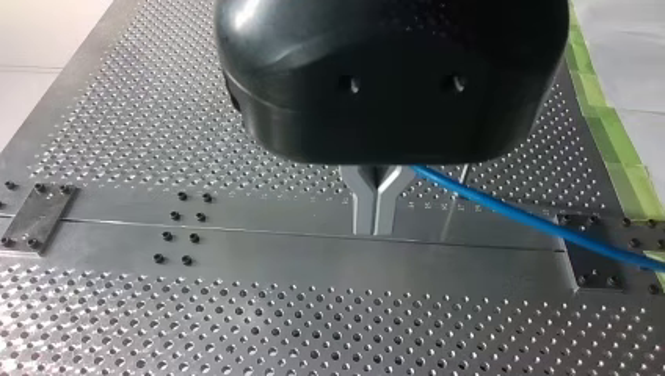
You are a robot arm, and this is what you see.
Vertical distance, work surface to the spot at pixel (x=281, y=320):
0.0 centimetres
